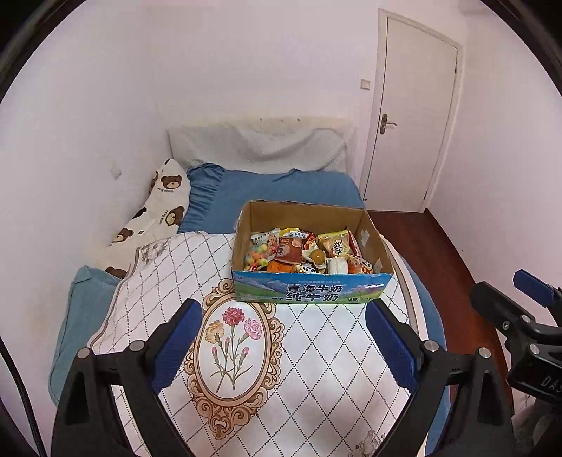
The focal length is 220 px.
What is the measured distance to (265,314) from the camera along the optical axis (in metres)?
0.442

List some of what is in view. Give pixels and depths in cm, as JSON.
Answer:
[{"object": "flower medallion", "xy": [228, 352], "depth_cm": 38.6}, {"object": "bear-print pillow", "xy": [158, 211], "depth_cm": 119.2}, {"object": "blue sheet", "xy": [281, 186], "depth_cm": 146.6}, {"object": "closed white door", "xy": [411, 116], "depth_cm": 144.4}, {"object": "open cardboard milk carton box", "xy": [313, 294], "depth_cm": 43.2}]

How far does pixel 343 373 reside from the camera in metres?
0.350

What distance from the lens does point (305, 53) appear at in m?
1.142

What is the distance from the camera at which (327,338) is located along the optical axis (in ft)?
1.321

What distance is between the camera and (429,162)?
1.760 metres

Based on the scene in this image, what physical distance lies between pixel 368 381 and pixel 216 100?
179.8cm

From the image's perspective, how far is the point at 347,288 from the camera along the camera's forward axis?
0.418 meters

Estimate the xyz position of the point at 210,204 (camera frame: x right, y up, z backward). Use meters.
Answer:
(-0.487, 0.231, -1.348)

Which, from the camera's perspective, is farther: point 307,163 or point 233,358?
point 307,163

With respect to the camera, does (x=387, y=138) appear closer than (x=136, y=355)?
No

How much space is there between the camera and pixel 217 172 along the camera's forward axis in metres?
1.582

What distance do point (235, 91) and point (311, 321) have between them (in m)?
1.602

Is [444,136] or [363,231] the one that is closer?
[363,231]

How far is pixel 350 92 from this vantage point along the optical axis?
1.345m

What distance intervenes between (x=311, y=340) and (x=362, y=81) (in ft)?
5.736

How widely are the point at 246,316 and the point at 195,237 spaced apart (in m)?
0.293

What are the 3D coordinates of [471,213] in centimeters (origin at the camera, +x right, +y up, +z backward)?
(171.4, 24.4, -145.4)
